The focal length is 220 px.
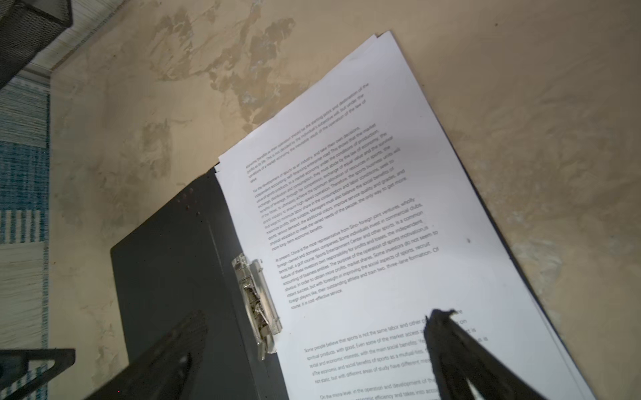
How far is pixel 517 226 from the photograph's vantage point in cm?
15.5

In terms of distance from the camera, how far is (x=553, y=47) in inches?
5.97

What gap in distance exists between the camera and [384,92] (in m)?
0.196

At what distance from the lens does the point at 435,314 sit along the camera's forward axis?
9.1 centimetres

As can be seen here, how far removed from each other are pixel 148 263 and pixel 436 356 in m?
0.374

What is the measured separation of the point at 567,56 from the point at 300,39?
21.2 centimetres

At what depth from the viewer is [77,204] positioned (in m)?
0.434

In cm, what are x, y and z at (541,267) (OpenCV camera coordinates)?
(14.9, 4.3, 14.9)

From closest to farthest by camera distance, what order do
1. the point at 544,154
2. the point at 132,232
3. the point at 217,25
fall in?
the point at 544,154, the point at 217,25, the point at 132,232

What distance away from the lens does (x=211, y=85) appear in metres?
0.287

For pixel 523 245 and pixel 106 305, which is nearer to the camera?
pixel 523 245

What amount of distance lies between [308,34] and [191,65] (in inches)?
7.03

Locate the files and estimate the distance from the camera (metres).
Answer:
(346, 207), 0.206 metres

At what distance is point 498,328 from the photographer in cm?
15.7

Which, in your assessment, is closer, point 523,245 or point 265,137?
point 523,245

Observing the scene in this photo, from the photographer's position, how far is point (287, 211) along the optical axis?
0.231 metres

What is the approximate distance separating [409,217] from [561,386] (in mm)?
132

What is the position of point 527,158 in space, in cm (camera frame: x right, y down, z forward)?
(14.5, -2.6, 15.5)
